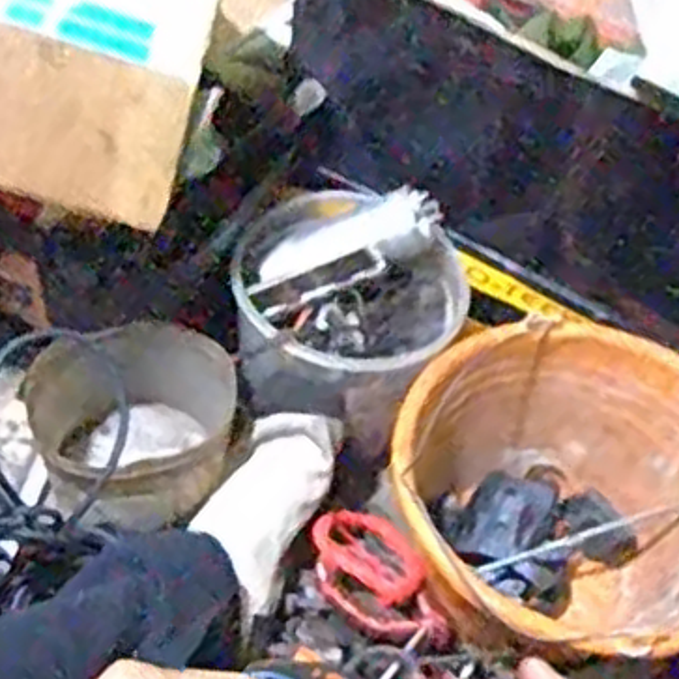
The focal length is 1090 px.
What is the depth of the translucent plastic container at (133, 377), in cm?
85.8
